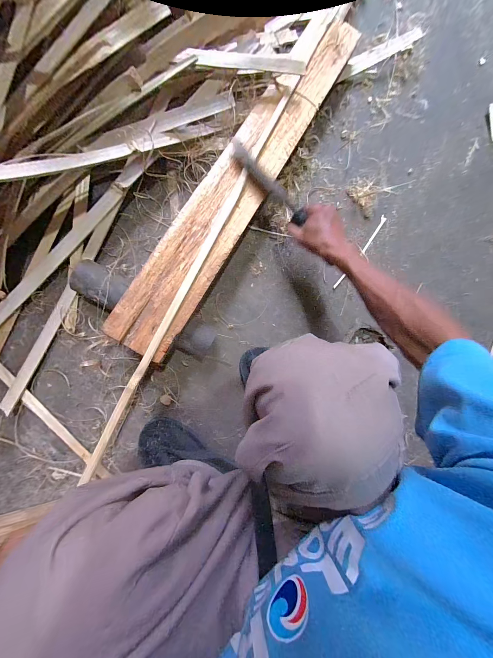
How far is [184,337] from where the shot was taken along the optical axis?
0.516 meters

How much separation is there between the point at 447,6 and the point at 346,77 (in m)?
0.380

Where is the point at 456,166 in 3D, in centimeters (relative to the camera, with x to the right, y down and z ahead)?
(56.3, -43.4, 68.7)

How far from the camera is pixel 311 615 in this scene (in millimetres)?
190

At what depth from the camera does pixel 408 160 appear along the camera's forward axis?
2.165 feet

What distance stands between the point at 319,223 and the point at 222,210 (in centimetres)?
18.2

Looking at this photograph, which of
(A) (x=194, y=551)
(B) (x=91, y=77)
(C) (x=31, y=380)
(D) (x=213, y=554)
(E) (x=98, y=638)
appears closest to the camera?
(E) (x=98, y=638)

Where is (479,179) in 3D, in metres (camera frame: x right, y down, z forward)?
(0.623, -0.401, 0.689)

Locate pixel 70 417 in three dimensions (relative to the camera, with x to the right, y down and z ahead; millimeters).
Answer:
(-360, 181, 527)

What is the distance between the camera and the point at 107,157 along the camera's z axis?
0.447 meters

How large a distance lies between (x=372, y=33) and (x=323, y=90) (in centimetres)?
29.5

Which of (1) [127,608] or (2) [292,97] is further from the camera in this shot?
(2) [292,97]

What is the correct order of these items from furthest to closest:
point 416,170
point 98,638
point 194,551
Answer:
point 416,170, point 194,551, point 98,638

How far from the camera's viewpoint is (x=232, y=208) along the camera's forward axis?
48.3 centimetres

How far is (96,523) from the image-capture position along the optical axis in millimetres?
182

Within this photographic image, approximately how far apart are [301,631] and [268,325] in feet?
1.555

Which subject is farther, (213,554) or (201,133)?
(201,133)

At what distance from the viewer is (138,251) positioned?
1.812 feet

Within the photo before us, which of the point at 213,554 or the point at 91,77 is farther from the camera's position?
the point at 91,77

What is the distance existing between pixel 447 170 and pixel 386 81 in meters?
0.273

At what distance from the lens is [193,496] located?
235mm

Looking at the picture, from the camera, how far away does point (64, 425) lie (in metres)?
0.523

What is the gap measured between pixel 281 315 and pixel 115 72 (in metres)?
0.532
